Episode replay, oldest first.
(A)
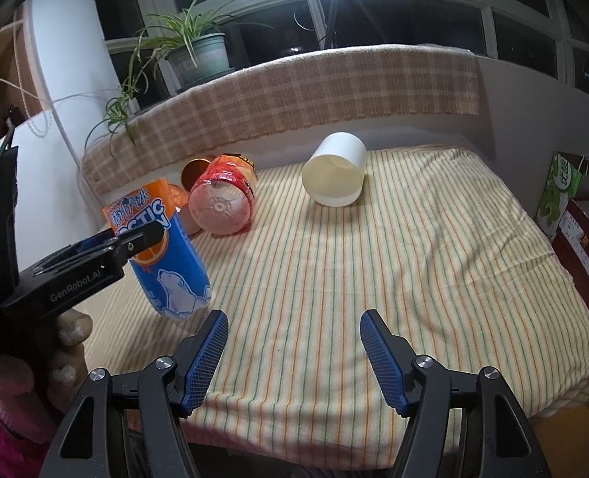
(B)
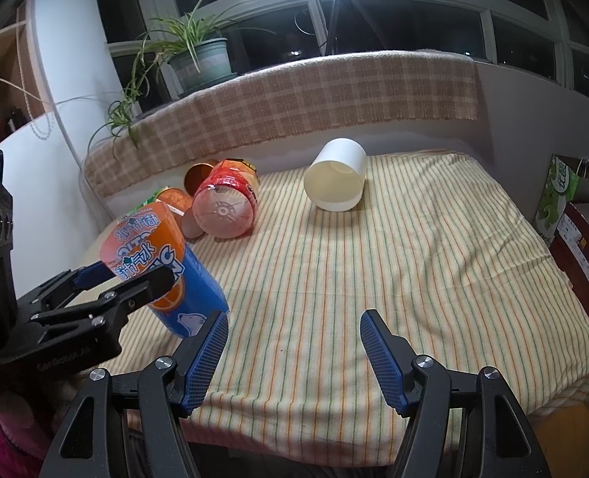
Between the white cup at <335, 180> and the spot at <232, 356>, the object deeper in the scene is the white cup at <335, 180>.
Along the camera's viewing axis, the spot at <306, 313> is 20.8 cm out.
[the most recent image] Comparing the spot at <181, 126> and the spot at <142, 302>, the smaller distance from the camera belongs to the spot at <142, 302>.
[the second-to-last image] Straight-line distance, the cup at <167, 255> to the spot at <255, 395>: 12.6 cm.
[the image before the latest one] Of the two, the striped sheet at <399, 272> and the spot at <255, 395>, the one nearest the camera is the spot at <255, 395>.
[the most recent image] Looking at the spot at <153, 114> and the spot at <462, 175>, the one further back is the spot at <153, 114>.
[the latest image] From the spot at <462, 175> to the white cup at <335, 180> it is 20.9 cm.
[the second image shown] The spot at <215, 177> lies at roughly 28.0 cm from the camera.
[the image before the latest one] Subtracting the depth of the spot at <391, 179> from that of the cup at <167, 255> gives -14.2 cm.
